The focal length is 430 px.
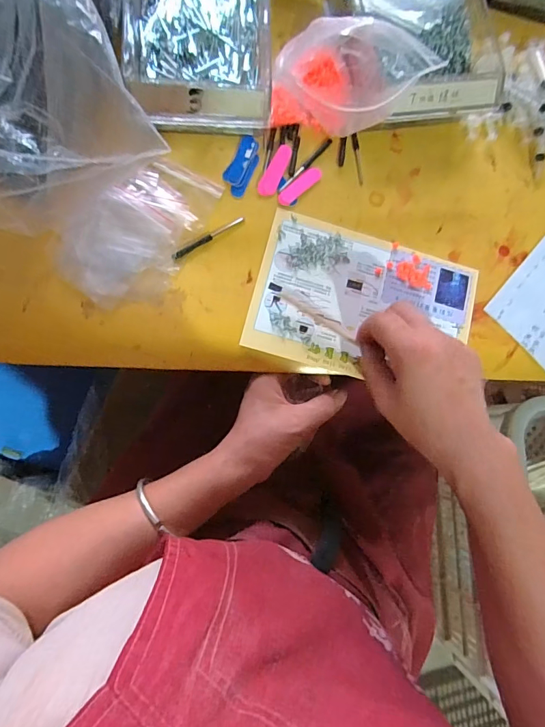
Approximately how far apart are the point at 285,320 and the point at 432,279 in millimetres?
151

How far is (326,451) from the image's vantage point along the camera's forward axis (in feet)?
1.95

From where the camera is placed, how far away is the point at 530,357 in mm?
414

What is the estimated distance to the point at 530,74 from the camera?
446 millimetres

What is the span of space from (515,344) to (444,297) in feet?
0.27

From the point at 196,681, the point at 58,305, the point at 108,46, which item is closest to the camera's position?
the point at 196,681

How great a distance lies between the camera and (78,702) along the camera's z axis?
0.18 metres

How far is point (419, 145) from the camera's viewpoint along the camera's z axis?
16.98 inches

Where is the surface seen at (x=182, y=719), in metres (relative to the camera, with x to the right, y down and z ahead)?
(-0.040, 0.159, 0.190)

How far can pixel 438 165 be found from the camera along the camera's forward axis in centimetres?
43.0

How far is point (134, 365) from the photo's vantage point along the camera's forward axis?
0.38m

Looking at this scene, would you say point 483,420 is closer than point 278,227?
Yes

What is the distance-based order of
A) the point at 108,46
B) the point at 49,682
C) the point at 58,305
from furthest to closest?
the point at 58,305 > the point at 108,46 > the point at 49,682

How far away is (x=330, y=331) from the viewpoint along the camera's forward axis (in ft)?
1.29

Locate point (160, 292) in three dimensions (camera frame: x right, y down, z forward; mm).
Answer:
(-99, -63, 378)

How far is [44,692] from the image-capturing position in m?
0.18

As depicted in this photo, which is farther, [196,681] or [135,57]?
[135,57]

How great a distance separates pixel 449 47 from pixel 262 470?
436 millimetres

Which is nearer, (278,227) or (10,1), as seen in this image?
(10,1)

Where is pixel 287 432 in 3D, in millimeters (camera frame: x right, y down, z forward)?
(13, 60, 371)

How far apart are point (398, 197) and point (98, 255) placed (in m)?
0.29

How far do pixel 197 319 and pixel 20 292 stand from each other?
14.9 cm

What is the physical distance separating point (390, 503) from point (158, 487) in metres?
0.31
